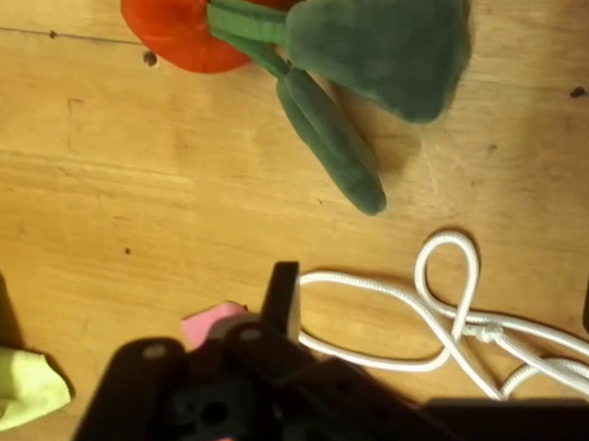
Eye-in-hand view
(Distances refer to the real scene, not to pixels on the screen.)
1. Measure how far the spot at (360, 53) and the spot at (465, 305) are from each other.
14.9 centimeters
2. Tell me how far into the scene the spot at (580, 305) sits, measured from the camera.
27.7 centimeters
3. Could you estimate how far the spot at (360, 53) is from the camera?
24.6 centimeters
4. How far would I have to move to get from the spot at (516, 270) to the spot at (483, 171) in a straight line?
5.9 centimeters
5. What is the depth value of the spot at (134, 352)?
11.0 centimeters
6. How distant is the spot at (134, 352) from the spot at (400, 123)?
20.8 centimeters
